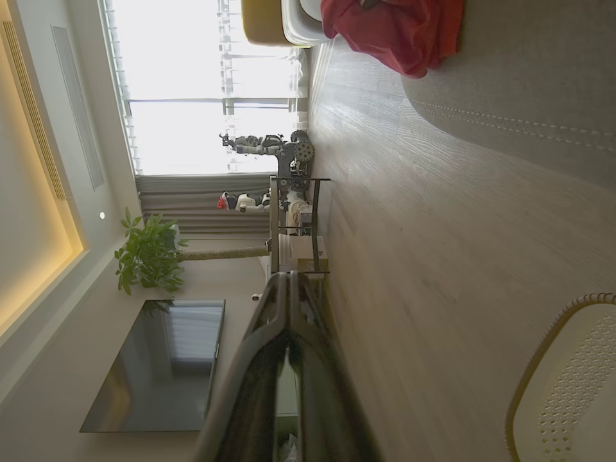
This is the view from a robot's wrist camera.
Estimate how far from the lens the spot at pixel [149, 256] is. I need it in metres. 3.559 m.
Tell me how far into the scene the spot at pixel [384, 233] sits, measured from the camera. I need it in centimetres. 145.8 cm.
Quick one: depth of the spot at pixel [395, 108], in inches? 50.4 in.
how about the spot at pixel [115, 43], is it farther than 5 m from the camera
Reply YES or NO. NO.
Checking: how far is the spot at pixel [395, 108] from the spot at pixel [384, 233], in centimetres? 52.7 cm.
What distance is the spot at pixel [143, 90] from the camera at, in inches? 143.3 in.
